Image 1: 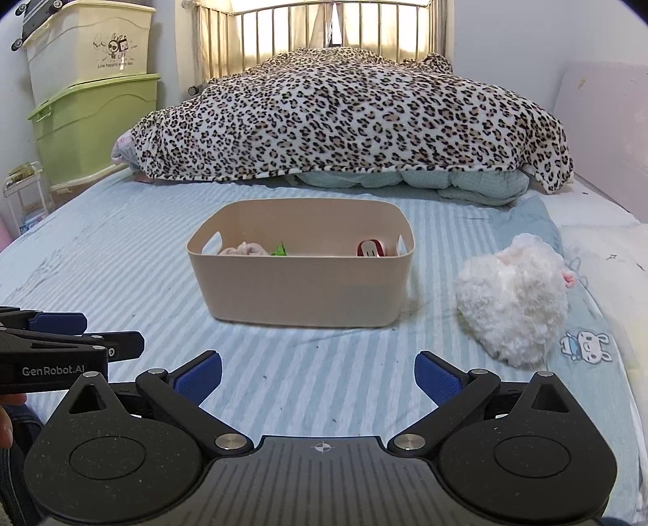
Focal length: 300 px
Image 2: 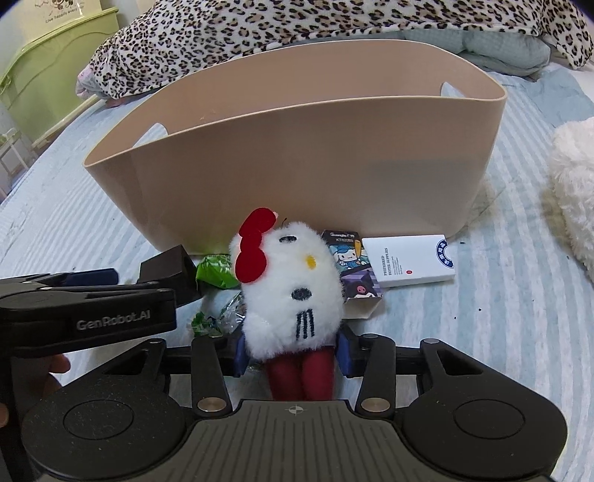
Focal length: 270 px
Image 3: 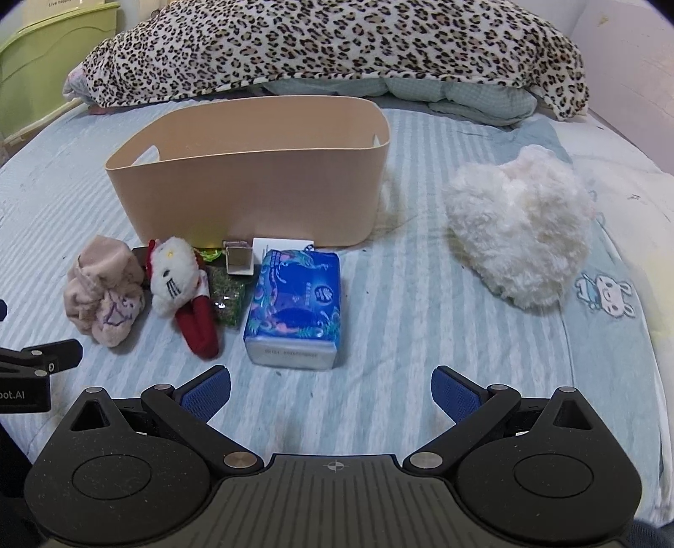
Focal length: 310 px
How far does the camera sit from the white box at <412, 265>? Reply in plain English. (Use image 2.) The camera is 16.7 centimeters from the white box at <412, 265>.
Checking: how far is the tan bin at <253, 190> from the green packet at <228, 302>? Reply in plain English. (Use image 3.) About 10.0 centimeters apart.
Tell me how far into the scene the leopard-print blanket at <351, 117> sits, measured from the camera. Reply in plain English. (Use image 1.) It's 70.5 centimeters away.
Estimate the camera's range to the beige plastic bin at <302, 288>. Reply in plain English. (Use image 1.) It's about 36.3 centimeters away.
